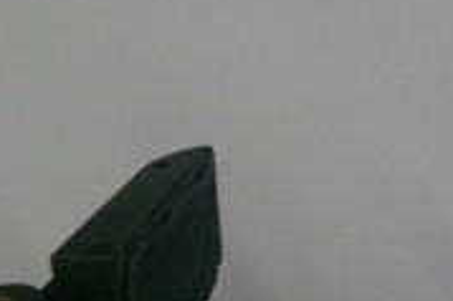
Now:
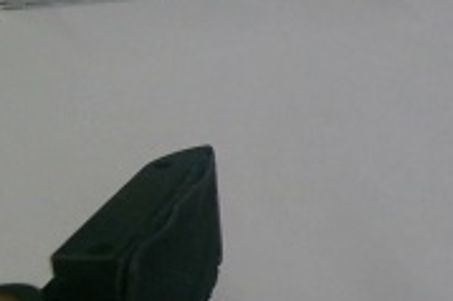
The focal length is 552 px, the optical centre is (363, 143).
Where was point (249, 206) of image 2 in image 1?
[348, 144]
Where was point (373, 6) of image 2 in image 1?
out of view
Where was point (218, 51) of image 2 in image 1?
out of view
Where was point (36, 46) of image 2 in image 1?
out of view
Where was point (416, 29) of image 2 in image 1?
out of view
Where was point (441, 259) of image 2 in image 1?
out of view
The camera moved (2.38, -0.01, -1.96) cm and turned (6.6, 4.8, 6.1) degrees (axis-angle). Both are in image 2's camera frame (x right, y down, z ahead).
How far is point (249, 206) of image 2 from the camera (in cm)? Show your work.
Match in image 1: (348, 144)
Lens distortion: small
Corrected for the turn = (348, 144) rotated by (-6.6, -4.8, -6.1) degrees = (305, 212)
Parallax in x = 305 − 249 = 56 px
Pixels from centre = 305 − 363 = -58 px
Depth = (focal length × move right − pixels from centre × move ahead) ÷ parallax = (552 × 2.38 − (-58) × (-1.96)) ÷ 56 = (1313.76 − 113.68) ÷ 56 = 1200.08 ÷ 56 = 21.4 cm
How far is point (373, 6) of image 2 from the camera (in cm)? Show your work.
Match in image 1: out of view, so can't triangulate
Depth by eye ≈ 36.7 cm
